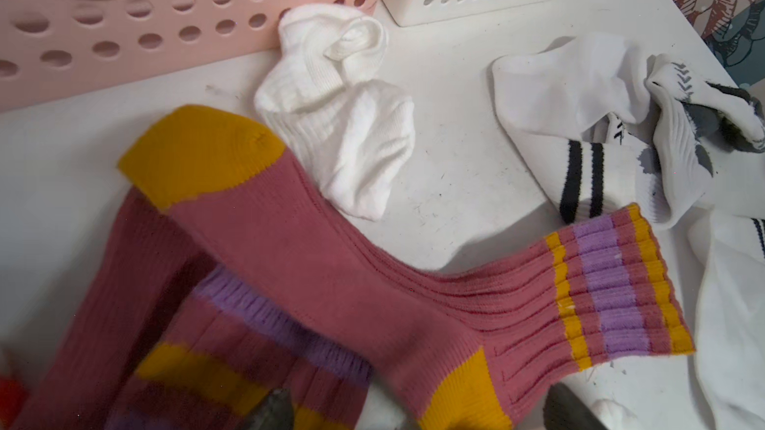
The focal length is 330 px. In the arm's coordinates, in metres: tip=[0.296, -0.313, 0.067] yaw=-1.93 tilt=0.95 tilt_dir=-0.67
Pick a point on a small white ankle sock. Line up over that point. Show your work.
Small white ankle sock: pixel (746, 262)
Where the gripper would land: (368, 390)
Gap right in the picture ≈ 0.290 m
Gap up in the picture ≈ 0.075 m
Picture right, in the arm's axes = (cos(yaw), sin(yaw)) = (cos(-1.93), sin(-1.93)) = (-0.352, -0.936)
Picture up, in the arm's axes = (-sin(yaw), cos(yaw)) = (0.936, -0.352)
Move = gap right × picture right + gap up × picture up = 0.290 × (-0.352, -0.936) + 0.075 × (0.936, -0.352) = (-0.032, -0.298) m
New position = tip + move = (0.296, -0.313) + (-0.032, -0.298) = (0.264, -0.611) m
Length of the move = √((-0.032)² + (-0.298)²) = 0.300 m
Lined up before the move (within 0.02 m)? 0.300 ≥ 0.02, so no
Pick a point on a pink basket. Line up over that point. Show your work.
Pink basket: pixel (64, 23)
Where the gripper would land: (368, 390)
Gap right in the picture ≈ -0.119 m
Gap up in the picture ≈ 0.106 m
Picture right, in the arm's axes = (cos(yaw), sin(yaw)) = (cos(-1.93), sin(-1.93)) = (-0.352, -0.936)
Picture up, in the arm's axes = (-sin(yaw), cos(yaw)) = (0.936, -0.352)
Move = gap right × picture right + gap up × picture up = -0.119 × (-0.352, -0.936) + 0.106 × (0.936, -0.352) = (0.141, 0.074) m
New position = tip + move = (0.296, -0.313) + (0.141, 0.074) = (0.437, -0.239) m
Length of the move = √(0.141² + 0.074²) = 0.159 m
Lined up before the move (within 0.02 m)? 0.159 ≥ 0.02, so no
